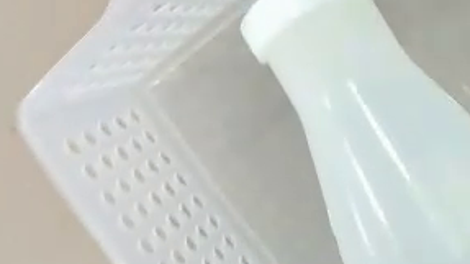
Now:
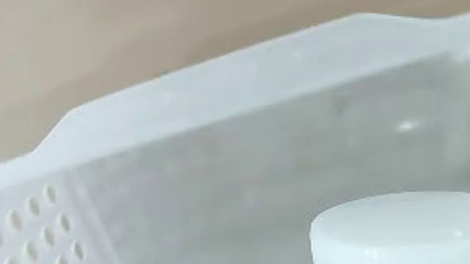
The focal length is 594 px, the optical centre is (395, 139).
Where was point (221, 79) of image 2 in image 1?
out of view
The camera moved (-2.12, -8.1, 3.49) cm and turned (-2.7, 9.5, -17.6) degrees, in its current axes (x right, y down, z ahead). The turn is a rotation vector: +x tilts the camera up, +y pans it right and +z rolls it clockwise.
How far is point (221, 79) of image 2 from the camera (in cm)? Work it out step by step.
In image 1: out of view, so can't triangulate
Depth by eye ≈ 11.9 cm
